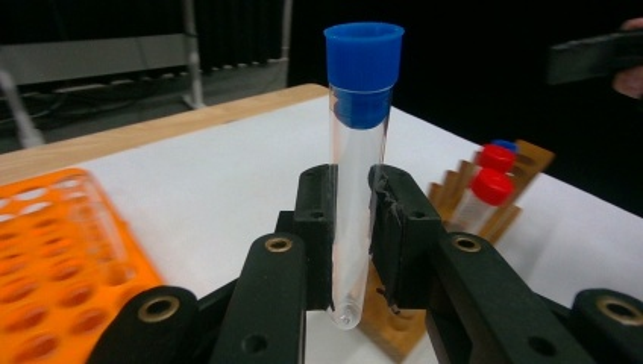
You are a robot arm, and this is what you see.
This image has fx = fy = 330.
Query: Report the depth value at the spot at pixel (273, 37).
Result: It's roughly 246.5 centimetres from the lens.
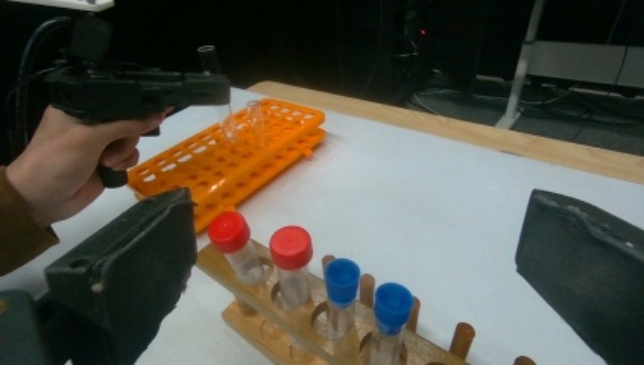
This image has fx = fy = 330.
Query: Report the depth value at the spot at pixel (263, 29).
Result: It's roughly 159.1 centimetres from the lens.
